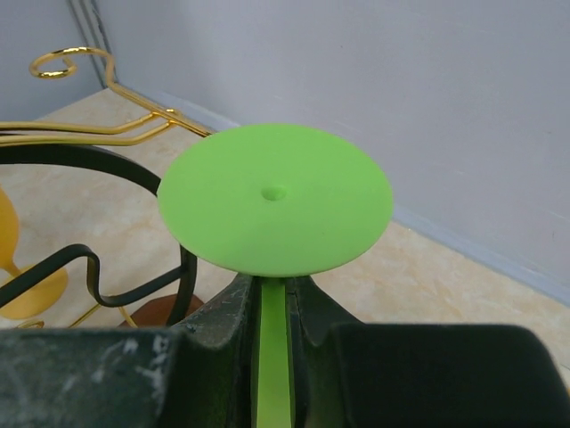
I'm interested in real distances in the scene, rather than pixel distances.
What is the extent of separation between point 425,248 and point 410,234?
0.086ft

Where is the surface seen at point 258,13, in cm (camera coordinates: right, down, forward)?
(-3.5, -26.7, 45.6)

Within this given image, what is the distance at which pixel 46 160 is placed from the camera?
15.0 cm

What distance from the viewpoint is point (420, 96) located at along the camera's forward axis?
387 mm

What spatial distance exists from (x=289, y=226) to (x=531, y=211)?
38.7 centimetres

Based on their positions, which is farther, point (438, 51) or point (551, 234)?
point (551, 234)

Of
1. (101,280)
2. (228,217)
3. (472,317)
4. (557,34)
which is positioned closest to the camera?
(228,217)

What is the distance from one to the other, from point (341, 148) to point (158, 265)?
1.149 feet

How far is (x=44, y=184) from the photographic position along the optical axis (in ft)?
1.700

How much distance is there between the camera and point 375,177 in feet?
0.389

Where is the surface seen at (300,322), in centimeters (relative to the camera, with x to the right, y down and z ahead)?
(0.4, 2.5, 8.2)

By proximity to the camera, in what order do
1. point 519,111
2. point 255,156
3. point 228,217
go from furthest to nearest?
point 519,111, point 255,156, point 228,217

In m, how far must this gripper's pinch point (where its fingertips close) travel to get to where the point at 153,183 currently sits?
0.100

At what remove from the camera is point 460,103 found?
36.4 cm

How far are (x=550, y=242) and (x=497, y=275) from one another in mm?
66

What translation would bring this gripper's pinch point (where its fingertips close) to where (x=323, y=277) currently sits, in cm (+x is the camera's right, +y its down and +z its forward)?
(4.9, 5.2, 26.2)

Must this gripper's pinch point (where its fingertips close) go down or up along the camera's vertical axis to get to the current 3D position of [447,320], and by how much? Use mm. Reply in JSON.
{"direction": "down", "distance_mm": 92}

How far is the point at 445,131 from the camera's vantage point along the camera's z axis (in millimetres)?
391

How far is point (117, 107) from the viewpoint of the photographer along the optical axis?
2.174 ft

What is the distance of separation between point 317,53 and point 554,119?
26.6 cm

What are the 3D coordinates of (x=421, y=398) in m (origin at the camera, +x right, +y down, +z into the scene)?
(0.012, 0.016, 0.030)

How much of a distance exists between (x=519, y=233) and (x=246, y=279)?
0.404 metres

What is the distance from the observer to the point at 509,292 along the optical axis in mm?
399

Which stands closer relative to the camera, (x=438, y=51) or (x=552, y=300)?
(x=438, y=51)

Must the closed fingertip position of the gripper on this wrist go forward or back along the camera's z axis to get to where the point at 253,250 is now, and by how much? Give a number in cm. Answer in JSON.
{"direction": "back", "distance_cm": 5.2}

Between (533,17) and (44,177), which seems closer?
(533,17)

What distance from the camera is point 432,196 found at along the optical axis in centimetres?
44.9
